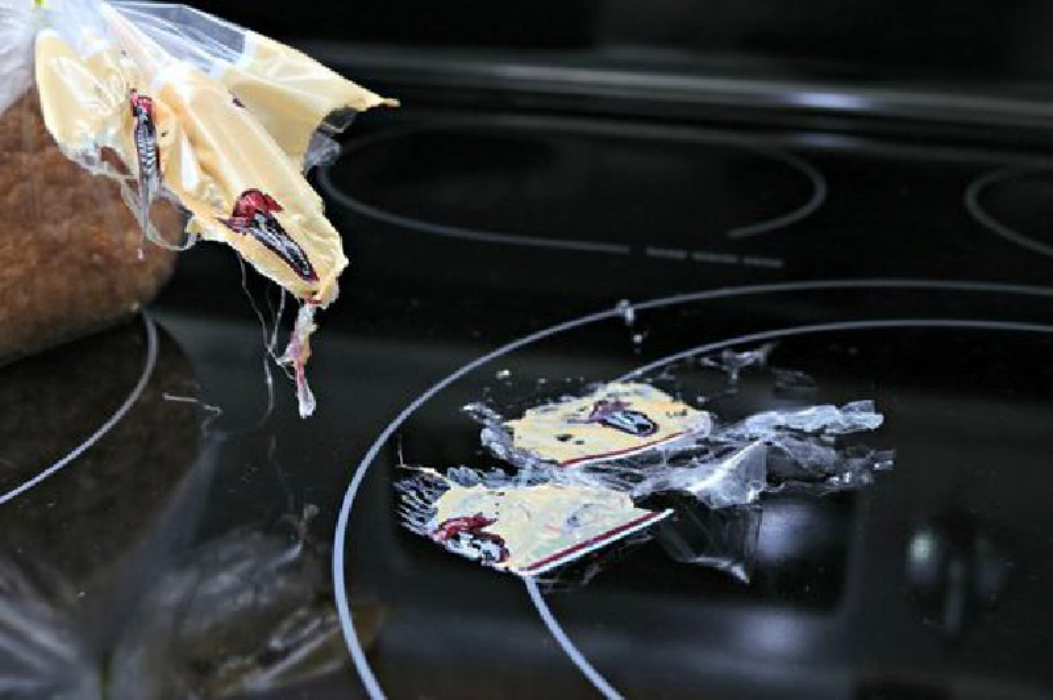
The crumpled plastic film at (641, 473): how long in metres?
Roughly 0.110 metres.
Depth of the crumpled plastic film at (641, 473) from the viewer in metres?
The camera is 0.439 metres from the crumpled plastic film at (641, 473).
